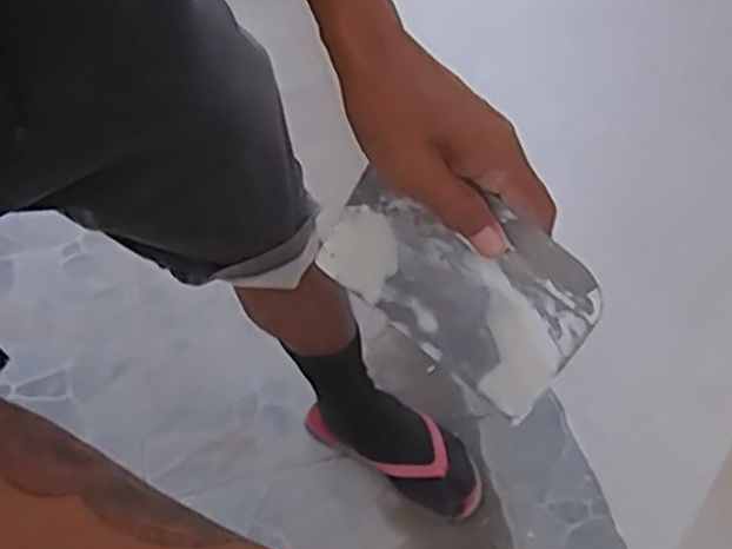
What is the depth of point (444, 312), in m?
0.425
